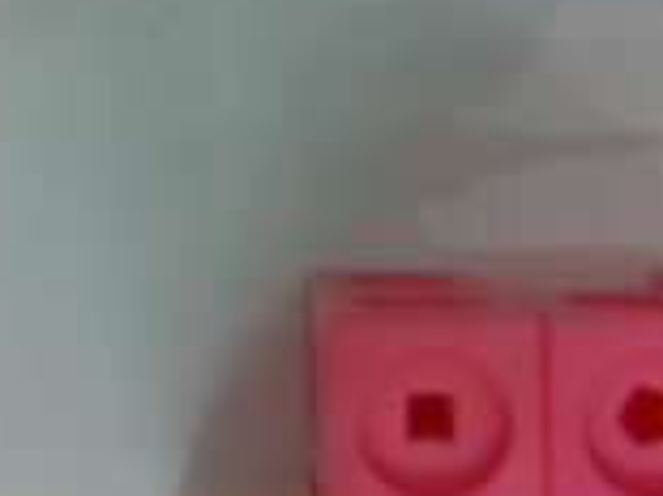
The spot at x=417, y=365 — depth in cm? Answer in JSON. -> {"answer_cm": 11.6}
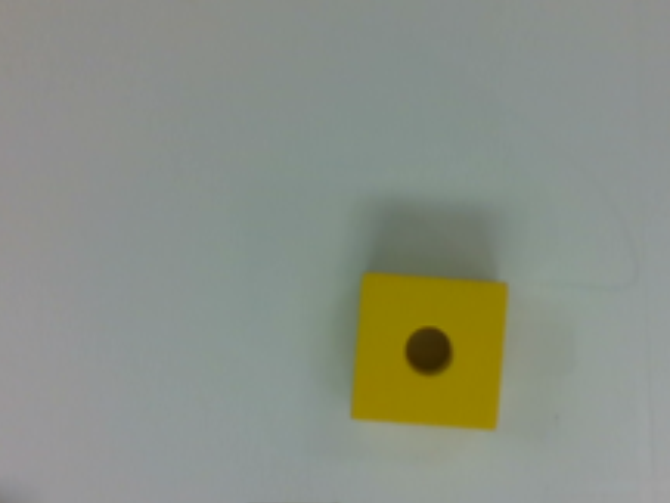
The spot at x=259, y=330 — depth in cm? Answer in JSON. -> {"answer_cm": 35.1}
